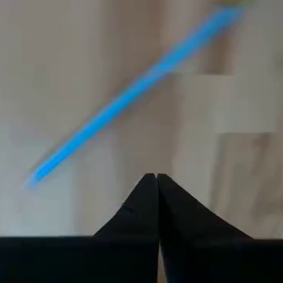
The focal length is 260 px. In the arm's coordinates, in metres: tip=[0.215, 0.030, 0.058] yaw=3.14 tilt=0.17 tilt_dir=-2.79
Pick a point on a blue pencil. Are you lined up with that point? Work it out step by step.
Blue pencil: at (130, 94)
Going straight down, the gripper lands at: (134, 141)
Error right in the image ≈ -0.003 m
Error up in the image ≈ 0.033 m
Image right, in the arm's axes = (cos(yaw), sin(yaw)) = (cos(3.14), sin(3.14)) = (-1.000, 0.002)
Image up, in the arm's axes = (-sin(yaw), cos(yaw)) = (-0.002, -1.000)
Move = error right · image right + error up · image up = -0.003 · (-1.000, 0.002) + 0.033 · (-0.002, -1.000) = (0.003, -0.033) m
Goal = tip + move = (0.215, 0.030) + (0.003, -0.033) = (0.218, -0.003) m
Length of the move = √(0.003² + (-0.033)²) = 0.033 m
Lined up (within 0.02 m)? 0.033 ≥ 0.02, so no
